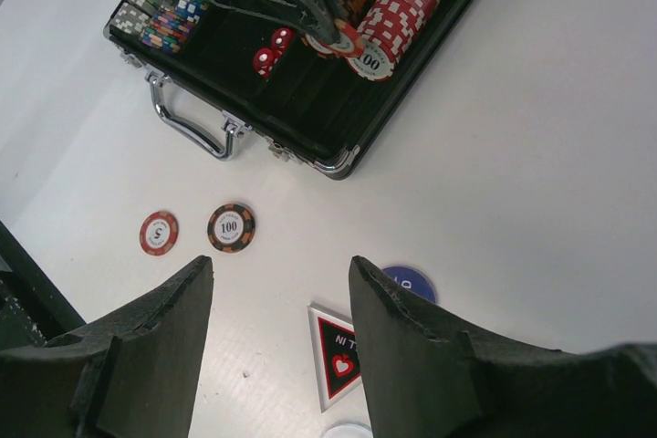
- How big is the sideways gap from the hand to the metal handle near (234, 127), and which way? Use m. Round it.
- Left: 0.04 meters
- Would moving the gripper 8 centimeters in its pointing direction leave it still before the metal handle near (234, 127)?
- Yes
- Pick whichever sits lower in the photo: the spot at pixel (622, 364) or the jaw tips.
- The spot at pixel (622, 364)
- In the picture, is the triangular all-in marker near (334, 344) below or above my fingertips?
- Below
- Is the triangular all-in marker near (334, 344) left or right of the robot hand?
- Right
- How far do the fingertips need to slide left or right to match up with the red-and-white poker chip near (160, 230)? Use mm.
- Left: 110 millimeters
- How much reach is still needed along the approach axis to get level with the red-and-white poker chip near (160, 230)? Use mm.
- 133 millimeters
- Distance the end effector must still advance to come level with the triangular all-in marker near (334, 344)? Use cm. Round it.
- 2 centimeters
